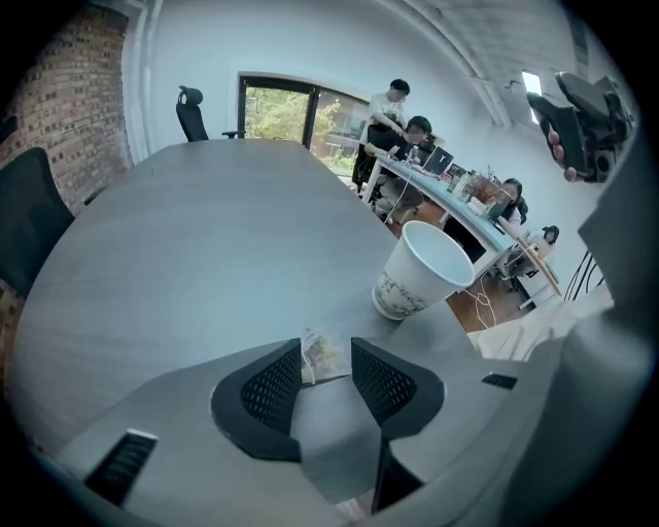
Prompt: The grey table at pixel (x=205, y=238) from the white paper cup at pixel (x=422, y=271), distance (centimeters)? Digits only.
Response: 24.3

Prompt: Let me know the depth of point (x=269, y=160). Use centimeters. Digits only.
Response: 44.1

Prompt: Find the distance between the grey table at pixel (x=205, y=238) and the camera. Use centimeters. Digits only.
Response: 17.4

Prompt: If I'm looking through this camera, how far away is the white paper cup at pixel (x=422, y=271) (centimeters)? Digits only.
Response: 9.8

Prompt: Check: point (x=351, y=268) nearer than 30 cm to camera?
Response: Yes

